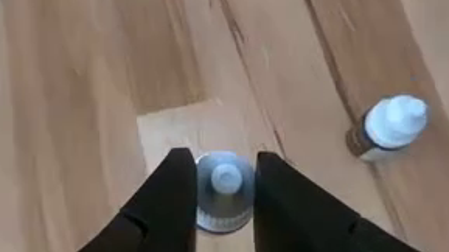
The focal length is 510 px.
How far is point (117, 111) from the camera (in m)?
0.217
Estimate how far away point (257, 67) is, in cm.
22.4
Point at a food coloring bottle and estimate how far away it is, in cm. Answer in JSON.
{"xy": [226, 198], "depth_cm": 10.0}
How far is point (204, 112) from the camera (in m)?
0.217
